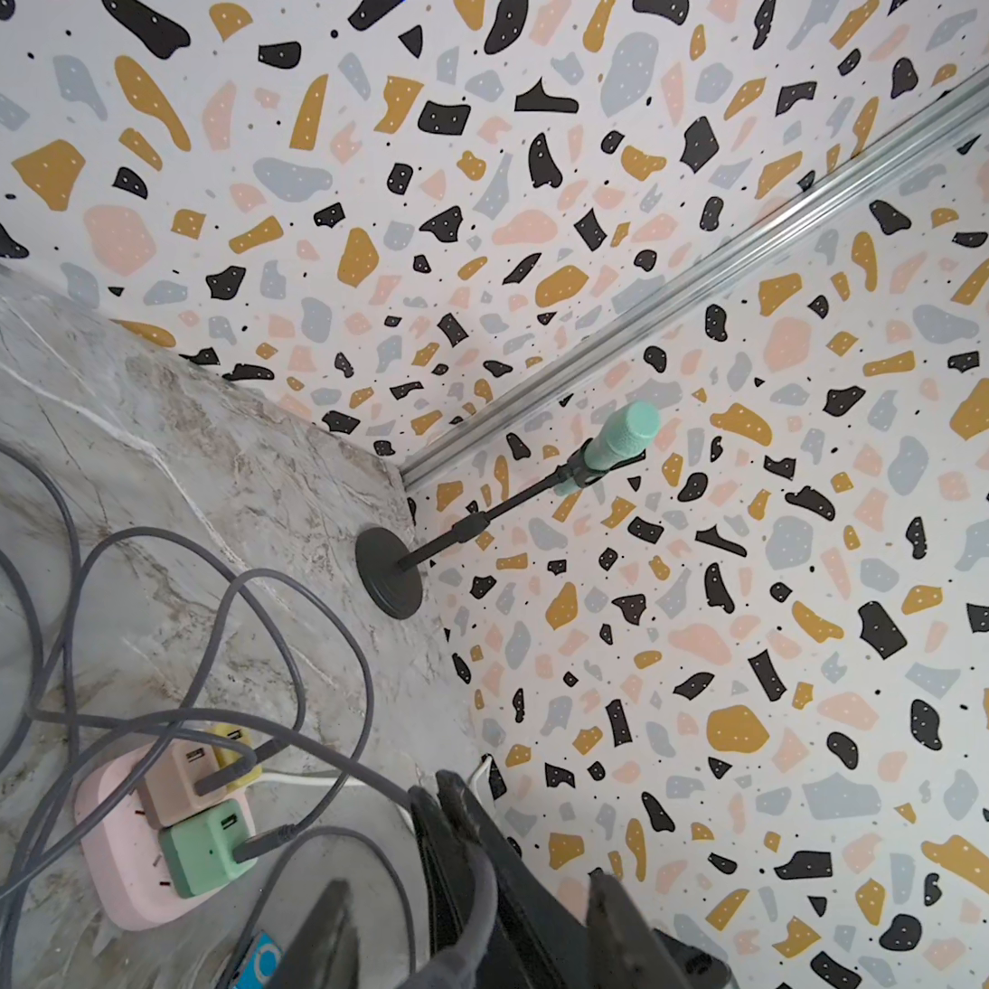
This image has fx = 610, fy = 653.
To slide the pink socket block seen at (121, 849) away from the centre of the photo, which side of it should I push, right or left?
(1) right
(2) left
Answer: (1)
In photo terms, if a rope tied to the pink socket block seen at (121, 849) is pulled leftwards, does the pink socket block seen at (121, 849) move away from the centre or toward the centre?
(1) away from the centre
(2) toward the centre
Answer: (1)
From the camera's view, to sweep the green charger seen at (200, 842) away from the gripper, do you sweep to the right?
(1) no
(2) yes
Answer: (1)
